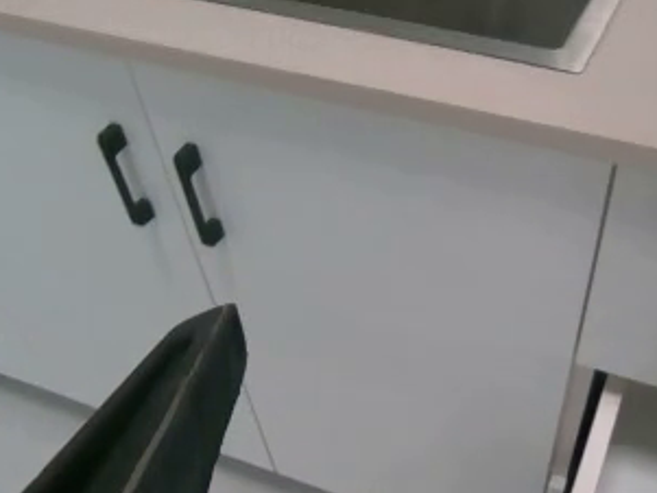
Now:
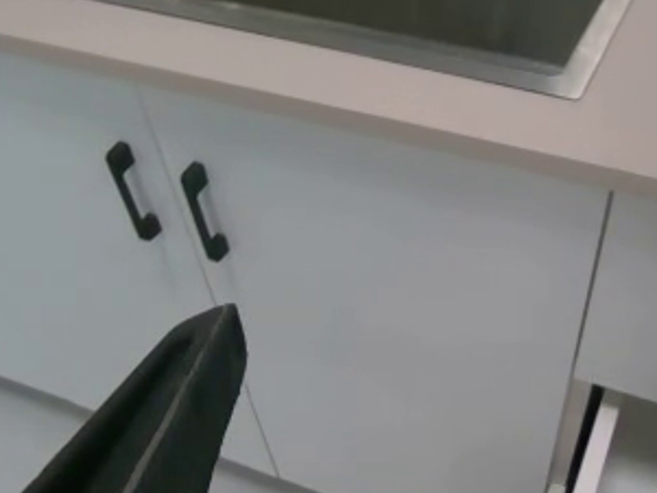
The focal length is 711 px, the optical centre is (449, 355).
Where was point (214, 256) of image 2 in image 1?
[209, 241]
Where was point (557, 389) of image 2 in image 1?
[558, 376]
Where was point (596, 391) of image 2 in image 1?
[599, 377]
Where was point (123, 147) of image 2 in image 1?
[115, 128]
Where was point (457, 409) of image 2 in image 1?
[456, 398]
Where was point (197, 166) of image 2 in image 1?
[190, 147]
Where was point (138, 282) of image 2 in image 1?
[132, 270]
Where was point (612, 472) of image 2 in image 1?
[614, 460]
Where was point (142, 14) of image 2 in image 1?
out of view
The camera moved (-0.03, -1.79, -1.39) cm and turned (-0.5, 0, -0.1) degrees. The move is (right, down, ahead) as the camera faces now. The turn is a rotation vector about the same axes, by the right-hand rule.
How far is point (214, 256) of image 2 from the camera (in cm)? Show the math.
Same point in image 1: (209, 241)
Lens distortion: small
With the camera's turn undone = (209, 241) rotated by (0.5, 0, 0.1) degrees = (209, 234)
Shift in y = 234 - 256 = -22 px
Pixels from centre = 234 - 355 = -121 px
Depth = (focal length * move down - pixels from centre * move ahead) / shift = (711 * (-1.79) - (-121) * (-1.39)) / (-22) = (-1272.69 - 168.19) / (-22) = -1440.88 / (-22) = 65.5 cm
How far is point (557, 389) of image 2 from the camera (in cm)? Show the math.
Same point in image 1: (558, 376)
Lens distortion: small
With the camera's turn undone = (558, 376) rotated by (0.5, 0, 0.1) degrees = (558, 370)
Shift in y = 370 - 389 = -19 px
Pixels from centre = 370 - 355 = 15 px
Depth = (focal length * move down - pixels from centre * move ahead) / shift = (711 * (-1.79) - 15 * (-1.39)) / (-19) = (-1272.69 - (-20.85)) / (-19) = -1251.84 / (-19) = 65.9 cm
